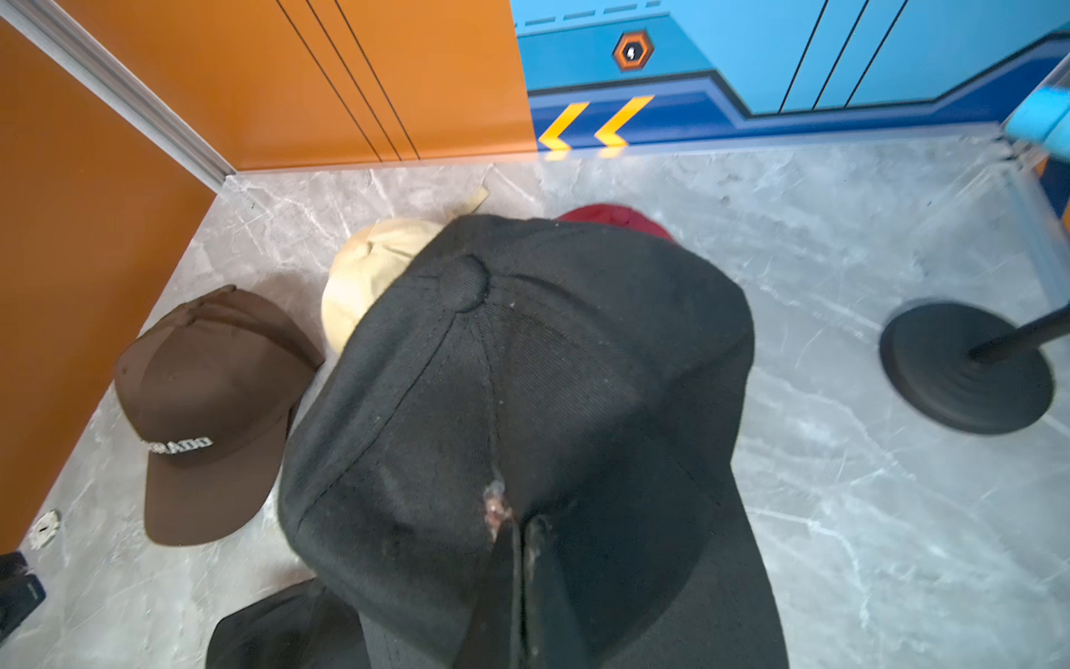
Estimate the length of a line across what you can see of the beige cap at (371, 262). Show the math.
True size ≈ 13.0 cm
Edges: (322, 322), (408, 218)
Apparent size = √((408 − 322)² + (322 − 218)²) = 135 px
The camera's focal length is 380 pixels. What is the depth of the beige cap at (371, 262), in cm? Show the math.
Distance from the camera = focal length × true size ÷ apparent size = 380 × 13.0 ÷ 135 = 36.6 cm
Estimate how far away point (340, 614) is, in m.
0.30
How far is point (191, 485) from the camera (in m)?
0.41
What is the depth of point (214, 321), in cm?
39.9
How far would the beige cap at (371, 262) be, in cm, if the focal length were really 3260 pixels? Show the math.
Distance from the camera = focal length × true size ÷ apparent size = 3260 × 13.0 ÷ 135 = 313.9 cm
